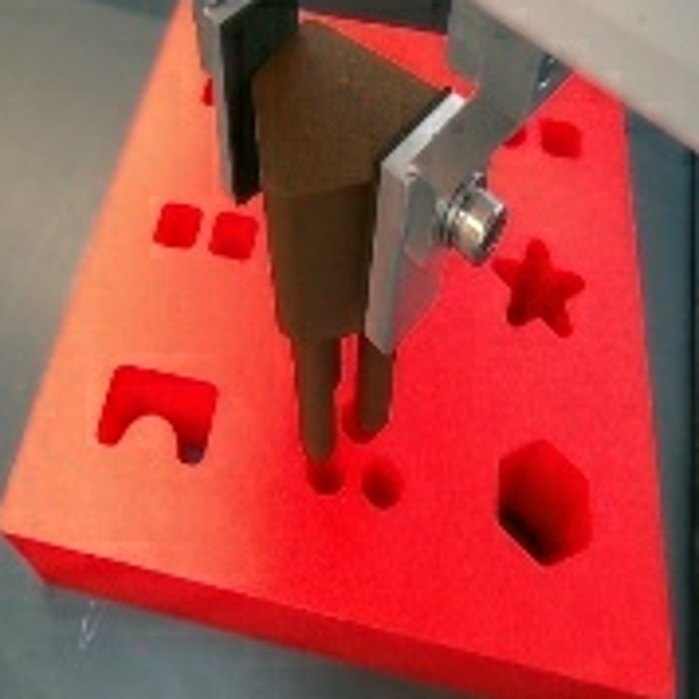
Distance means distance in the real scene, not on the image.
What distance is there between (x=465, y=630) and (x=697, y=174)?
26.3 centimetres

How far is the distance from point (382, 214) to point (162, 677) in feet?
0.600

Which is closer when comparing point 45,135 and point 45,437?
point 45,437

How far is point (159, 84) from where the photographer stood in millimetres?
296

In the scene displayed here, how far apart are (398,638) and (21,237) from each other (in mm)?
251

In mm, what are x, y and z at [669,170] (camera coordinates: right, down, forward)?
(181, -76, 364)

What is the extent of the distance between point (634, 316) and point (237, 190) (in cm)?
17.9

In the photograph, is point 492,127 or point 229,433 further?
point 229,433

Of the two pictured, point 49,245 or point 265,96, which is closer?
point 265,96

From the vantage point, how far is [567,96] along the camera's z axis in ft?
1.023

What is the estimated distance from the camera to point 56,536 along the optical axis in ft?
0.669

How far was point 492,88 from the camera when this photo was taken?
107 mm

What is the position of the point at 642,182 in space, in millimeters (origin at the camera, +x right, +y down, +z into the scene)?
(164, -70, 359)

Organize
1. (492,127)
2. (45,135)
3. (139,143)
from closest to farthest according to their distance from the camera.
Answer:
(492,127)
(139,143)
(45,135)

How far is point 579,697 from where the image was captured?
216mm

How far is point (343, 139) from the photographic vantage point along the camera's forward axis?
4.96 inches

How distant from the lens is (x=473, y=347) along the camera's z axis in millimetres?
248

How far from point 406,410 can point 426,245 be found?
12.0 centimetres

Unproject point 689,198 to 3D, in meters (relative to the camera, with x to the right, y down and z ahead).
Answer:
(0.188, -0.063, 0.357)

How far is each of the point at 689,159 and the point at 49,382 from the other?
354 millimetres

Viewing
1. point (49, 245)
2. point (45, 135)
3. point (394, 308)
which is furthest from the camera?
point (45, 135)

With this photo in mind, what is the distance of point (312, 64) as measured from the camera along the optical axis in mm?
137

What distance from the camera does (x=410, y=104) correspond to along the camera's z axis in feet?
0.428
